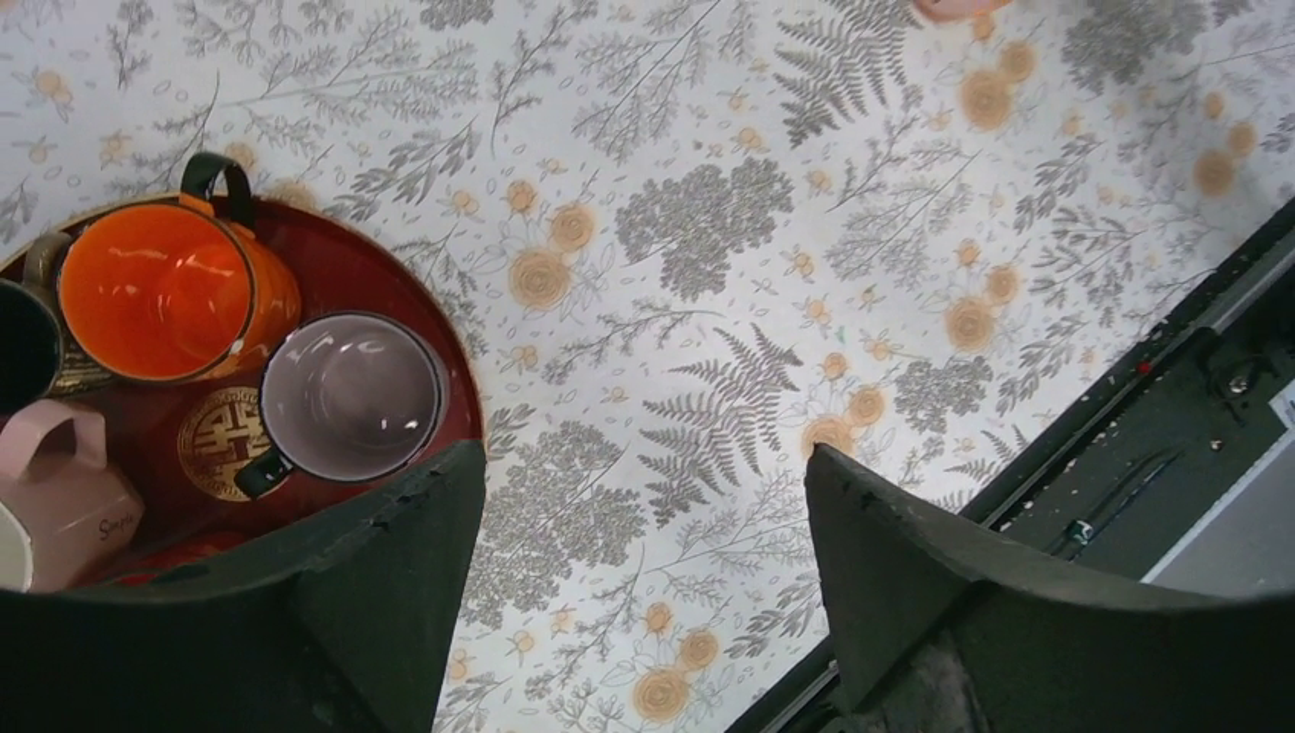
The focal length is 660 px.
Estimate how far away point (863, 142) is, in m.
0.482
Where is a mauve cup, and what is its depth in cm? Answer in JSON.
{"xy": [353, 382], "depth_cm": 40.7}
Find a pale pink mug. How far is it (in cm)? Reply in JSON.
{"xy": [69, 503], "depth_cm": 32.1}
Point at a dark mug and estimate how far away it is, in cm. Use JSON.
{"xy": [46, 367], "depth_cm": 31.1}
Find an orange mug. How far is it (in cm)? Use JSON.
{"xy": [177, 290], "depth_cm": 39.1}
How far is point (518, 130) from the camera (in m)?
0.434
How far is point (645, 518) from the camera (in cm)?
45.9
